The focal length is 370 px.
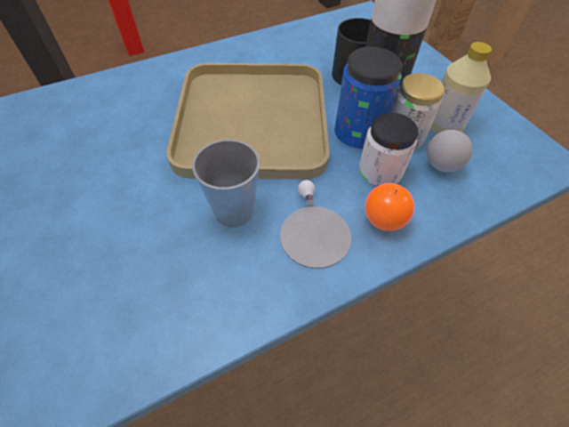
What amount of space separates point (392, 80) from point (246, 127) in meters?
0.259

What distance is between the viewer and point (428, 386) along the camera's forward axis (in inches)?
48.76

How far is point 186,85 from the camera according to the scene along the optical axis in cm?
69.2

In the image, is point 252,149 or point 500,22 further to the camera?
point 500,22

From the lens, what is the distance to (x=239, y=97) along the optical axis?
70.6 centimetres

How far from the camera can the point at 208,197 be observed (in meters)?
0.479

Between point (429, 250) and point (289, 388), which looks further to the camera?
point (289, 388)

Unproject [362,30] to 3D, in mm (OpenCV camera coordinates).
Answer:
(152, -356, 720)

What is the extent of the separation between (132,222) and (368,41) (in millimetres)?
473

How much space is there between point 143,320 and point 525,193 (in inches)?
23.43

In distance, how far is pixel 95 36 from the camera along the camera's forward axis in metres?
2.421

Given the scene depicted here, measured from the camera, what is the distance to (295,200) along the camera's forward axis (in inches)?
22.45

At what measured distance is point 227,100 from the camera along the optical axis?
699 mm

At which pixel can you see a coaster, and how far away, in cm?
[315, 237], 52.8 cm

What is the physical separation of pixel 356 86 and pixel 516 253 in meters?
1.362

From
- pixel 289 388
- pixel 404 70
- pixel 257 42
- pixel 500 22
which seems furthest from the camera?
pixel 500 22

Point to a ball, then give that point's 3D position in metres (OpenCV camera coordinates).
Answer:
[449,150], at (0.250, -0.095, 0.559)

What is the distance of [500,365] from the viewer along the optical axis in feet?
4.203

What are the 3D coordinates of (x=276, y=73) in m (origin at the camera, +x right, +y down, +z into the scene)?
(-0.015, -0.283, 0.745)

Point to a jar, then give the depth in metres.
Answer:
(365, 92), 0.539 metres
